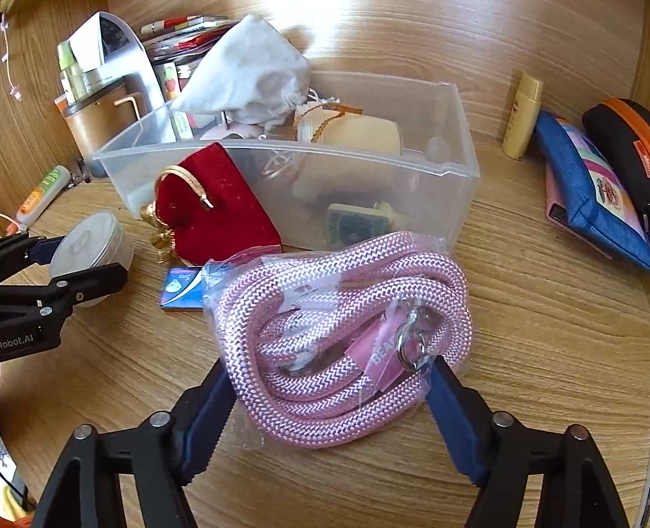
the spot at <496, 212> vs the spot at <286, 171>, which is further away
the spot at <496, 212>
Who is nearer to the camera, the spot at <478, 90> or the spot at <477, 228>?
the spot at <477, 228>
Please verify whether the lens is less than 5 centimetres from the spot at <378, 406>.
no
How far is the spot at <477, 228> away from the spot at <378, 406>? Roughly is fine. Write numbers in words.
fifteen centimetres
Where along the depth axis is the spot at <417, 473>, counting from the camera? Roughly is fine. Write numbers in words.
ten centimetres
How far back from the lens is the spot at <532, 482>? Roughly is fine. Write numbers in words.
eight centimetres
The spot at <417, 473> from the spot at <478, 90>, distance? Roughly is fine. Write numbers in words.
thirty-seven centimetres
